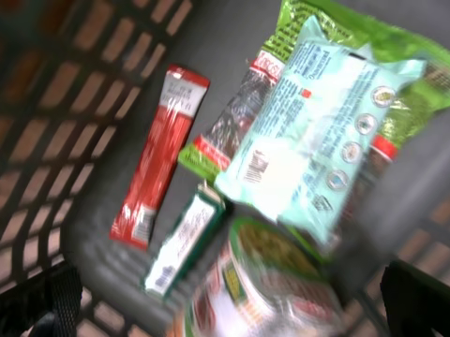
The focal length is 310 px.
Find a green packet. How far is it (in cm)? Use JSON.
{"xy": [198, 220], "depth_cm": 22.4}
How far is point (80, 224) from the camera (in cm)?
26.8
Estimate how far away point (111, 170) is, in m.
0.258
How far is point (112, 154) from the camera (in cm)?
25.1
